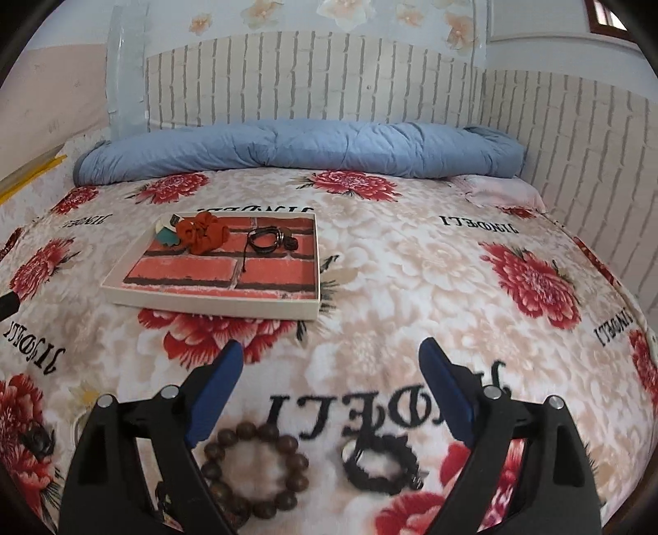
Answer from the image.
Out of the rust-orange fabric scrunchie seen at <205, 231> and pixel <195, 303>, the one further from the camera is the rust-orange fabric scrunchie seen at <205, 231>.
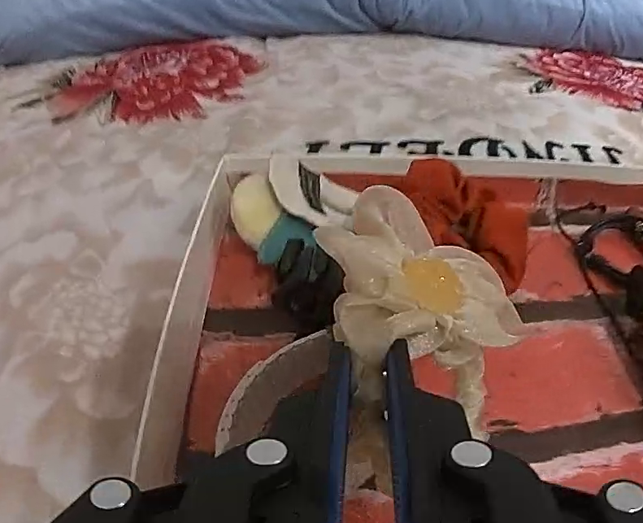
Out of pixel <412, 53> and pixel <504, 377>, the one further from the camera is pixel <412, 53>.
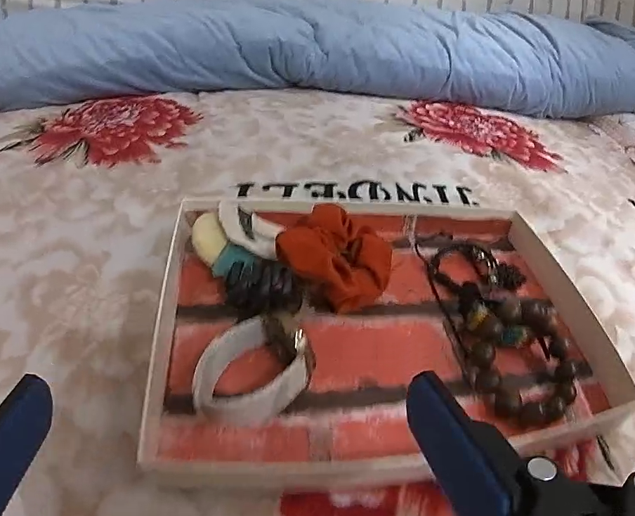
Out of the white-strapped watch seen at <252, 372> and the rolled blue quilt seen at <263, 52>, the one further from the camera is the rolled blue quilt.
